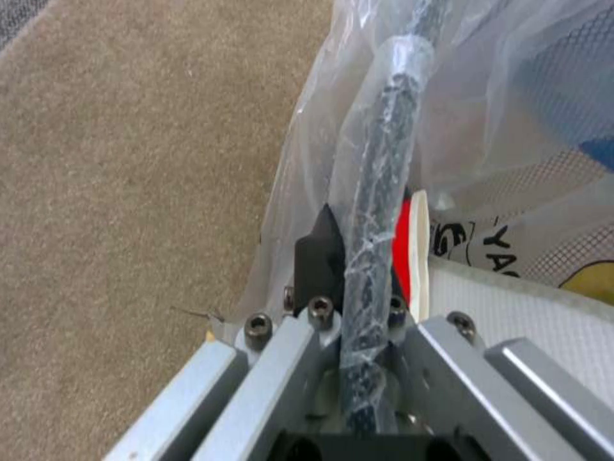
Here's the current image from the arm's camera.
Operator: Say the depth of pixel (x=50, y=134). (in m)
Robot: ~0.304 m
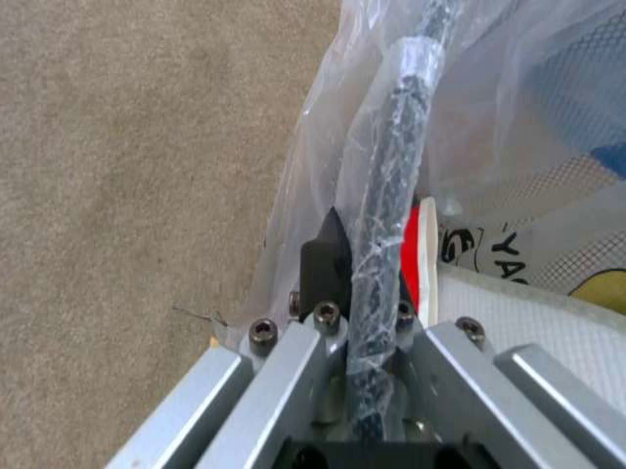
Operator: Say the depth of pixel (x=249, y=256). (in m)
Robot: ~0.384 m
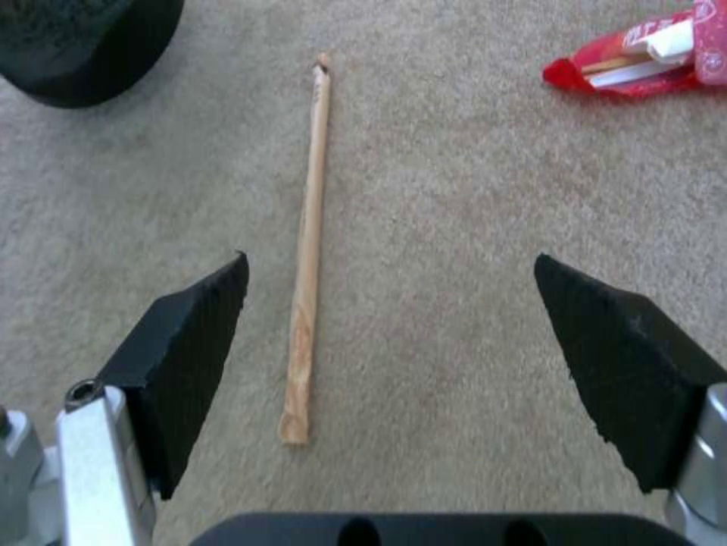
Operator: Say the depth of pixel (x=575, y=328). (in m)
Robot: ~0.105 m
